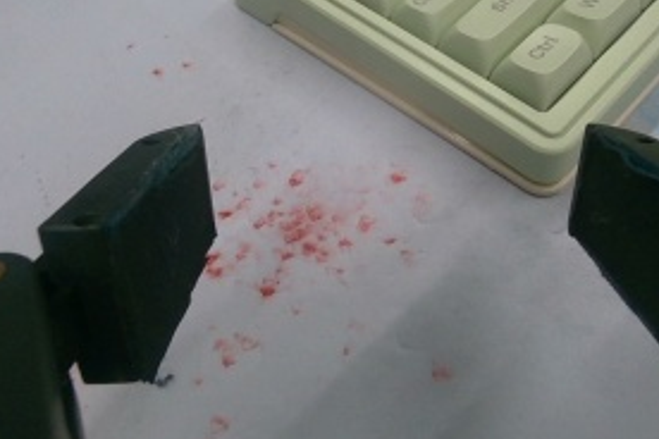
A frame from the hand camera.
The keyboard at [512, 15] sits 14 cm from the camera.
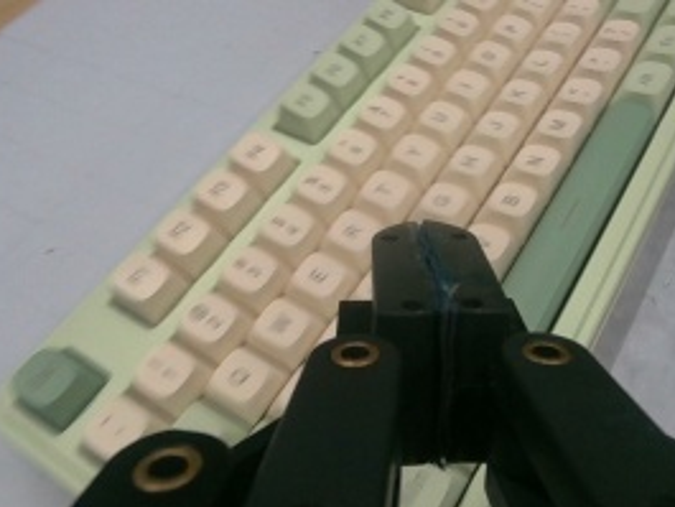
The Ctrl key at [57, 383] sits 15 cm from the camera.
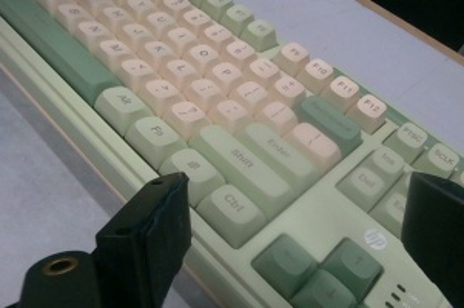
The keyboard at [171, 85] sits 16 cm from the camera.
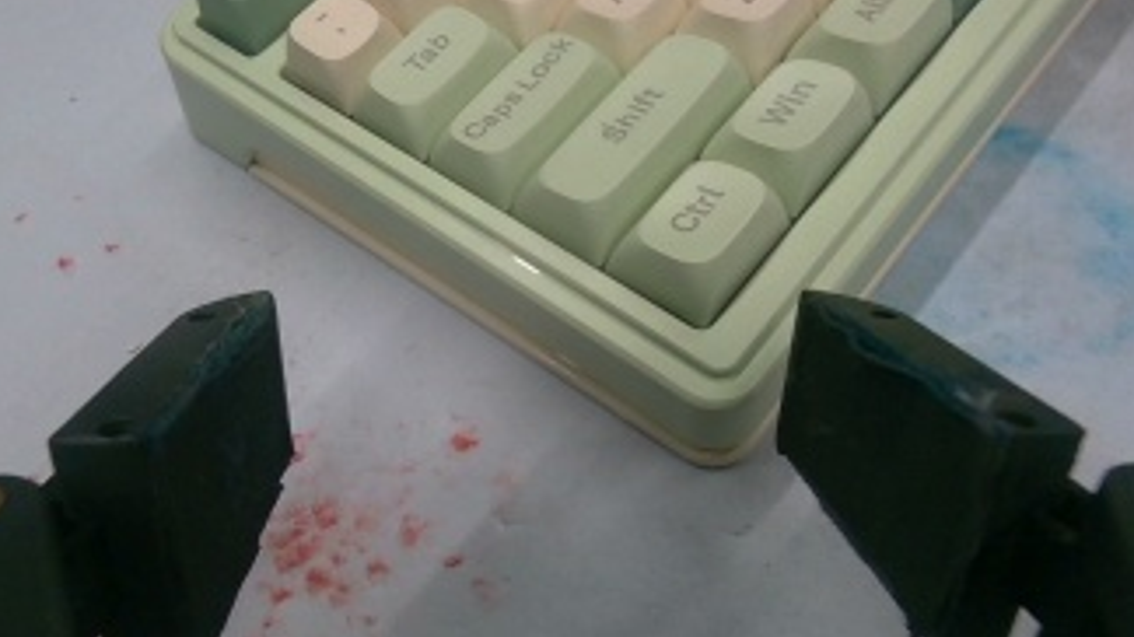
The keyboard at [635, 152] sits 11 cm from the camera.
